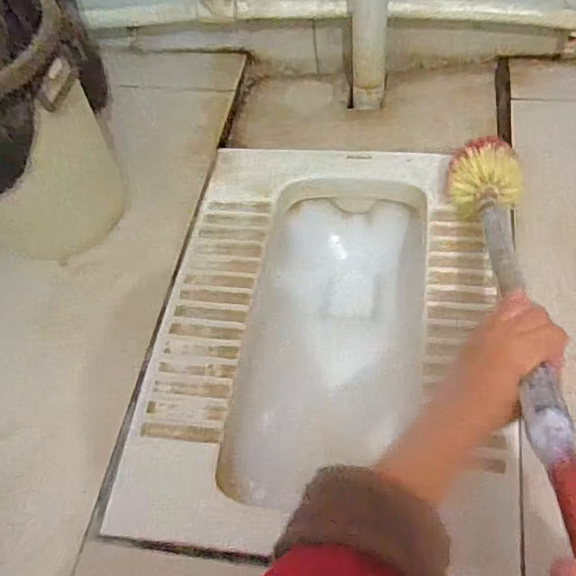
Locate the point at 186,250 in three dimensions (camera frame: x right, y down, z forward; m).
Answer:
(-0.127, -0.042, 0.695)

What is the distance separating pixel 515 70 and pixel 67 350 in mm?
766

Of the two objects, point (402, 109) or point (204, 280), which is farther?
point (402, 109)

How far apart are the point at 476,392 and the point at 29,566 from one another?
457 mm

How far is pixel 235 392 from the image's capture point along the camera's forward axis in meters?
0.580

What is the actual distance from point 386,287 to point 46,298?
474 mm

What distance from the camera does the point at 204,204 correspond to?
29.47 inches

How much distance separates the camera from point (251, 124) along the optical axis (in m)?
0.846

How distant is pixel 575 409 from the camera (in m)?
0.512

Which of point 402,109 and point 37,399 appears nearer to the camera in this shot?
point 37,399

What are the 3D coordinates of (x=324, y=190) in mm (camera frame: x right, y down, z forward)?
(56, -136, 781)

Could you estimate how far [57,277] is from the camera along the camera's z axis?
680 millimetres

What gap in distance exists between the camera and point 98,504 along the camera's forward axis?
525mm

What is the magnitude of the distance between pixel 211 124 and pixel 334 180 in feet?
0.713

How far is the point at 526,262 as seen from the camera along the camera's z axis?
61.8 centimetres

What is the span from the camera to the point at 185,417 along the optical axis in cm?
56.6

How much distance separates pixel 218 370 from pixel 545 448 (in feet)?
1.168

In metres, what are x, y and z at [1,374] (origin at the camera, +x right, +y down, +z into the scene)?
(-0.329, 0.105, 0.624)

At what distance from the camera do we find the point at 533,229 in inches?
25.29

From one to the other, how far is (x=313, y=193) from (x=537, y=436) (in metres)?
0.508
